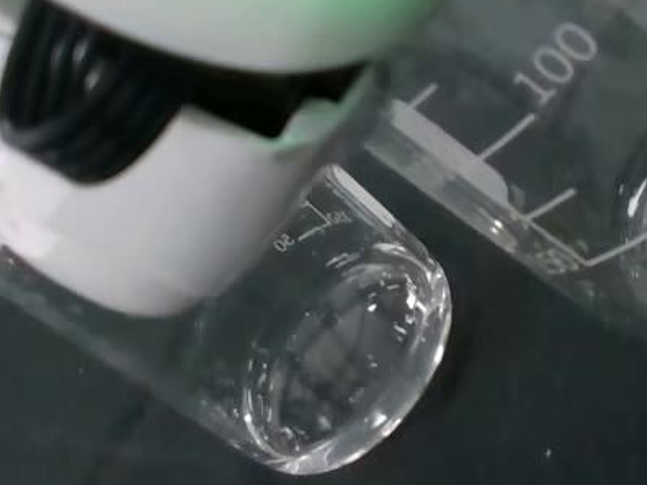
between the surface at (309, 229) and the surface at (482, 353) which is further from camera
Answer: It would be the surface at (309, 229).
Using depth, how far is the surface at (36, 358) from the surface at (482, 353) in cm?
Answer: They're about 21.7 centimetres apart.
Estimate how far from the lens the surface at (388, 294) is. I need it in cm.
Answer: Roughly 23.8 centimetres.
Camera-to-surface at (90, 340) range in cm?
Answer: Around 20.1 centimetres.
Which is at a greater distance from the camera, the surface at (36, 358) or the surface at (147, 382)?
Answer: Probably the surface at (36, 358).
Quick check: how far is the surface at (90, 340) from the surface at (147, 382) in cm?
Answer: Somewhere around 1.7 centimetres.
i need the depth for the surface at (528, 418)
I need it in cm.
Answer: Close to 19.2 centimetres.
